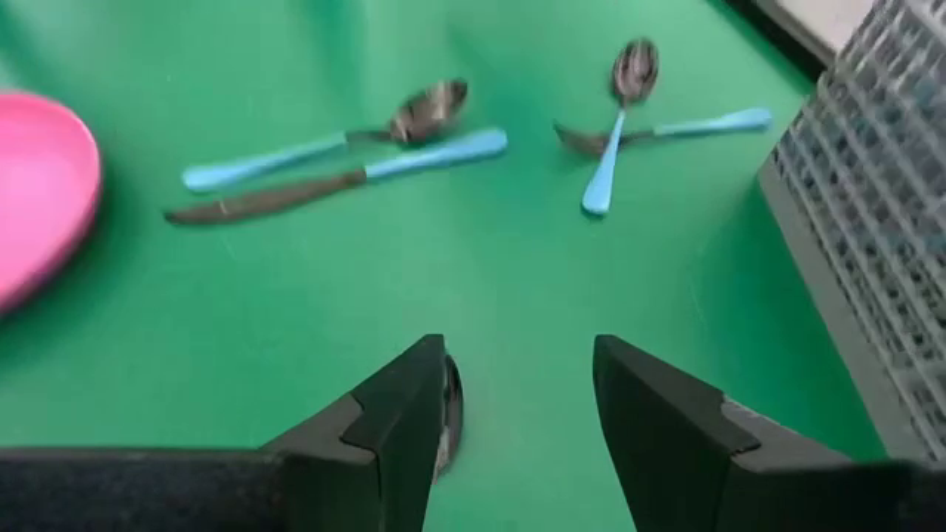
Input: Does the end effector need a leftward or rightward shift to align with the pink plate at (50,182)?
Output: Left
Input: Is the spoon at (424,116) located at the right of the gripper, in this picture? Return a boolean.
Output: False
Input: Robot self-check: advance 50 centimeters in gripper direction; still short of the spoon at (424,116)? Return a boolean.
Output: False
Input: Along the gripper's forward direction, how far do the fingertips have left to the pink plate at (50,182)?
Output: 212 millimeters
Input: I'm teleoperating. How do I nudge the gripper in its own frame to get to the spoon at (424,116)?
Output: Left by 46 millimeters, up by 38 millimeters and forward by 251 millimeters
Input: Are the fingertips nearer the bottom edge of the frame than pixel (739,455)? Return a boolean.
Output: False
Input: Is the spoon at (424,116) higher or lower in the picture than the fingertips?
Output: Higher
